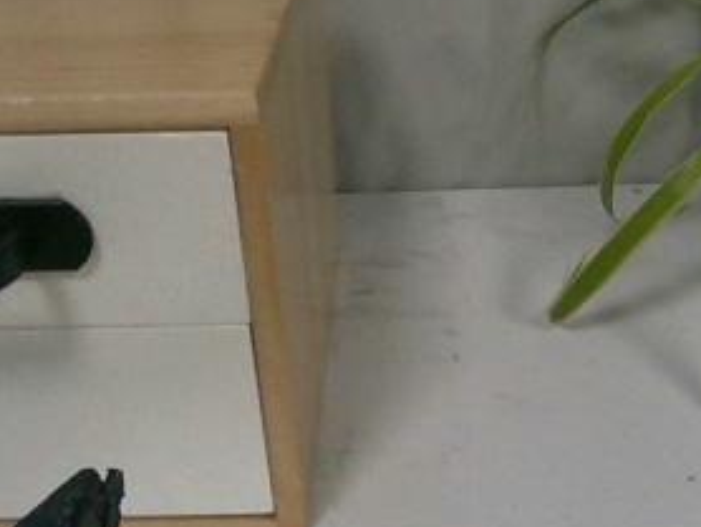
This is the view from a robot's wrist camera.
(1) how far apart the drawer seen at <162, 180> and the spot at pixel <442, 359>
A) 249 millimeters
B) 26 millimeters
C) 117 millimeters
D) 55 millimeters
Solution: A
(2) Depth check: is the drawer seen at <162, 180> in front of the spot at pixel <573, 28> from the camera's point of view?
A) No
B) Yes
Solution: B
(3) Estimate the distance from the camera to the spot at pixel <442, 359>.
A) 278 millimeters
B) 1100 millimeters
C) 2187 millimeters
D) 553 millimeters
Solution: D
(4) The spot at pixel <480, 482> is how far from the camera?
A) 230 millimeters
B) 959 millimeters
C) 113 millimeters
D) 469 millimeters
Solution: D
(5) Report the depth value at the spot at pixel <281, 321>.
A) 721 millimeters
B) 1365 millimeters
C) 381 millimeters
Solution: C
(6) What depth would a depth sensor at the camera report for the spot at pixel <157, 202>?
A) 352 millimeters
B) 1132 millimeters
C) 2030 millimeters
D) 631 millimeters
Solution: A
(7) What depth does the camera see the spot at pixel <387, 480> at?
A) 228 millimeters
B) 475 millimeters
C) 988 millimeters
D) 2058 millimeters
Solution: B
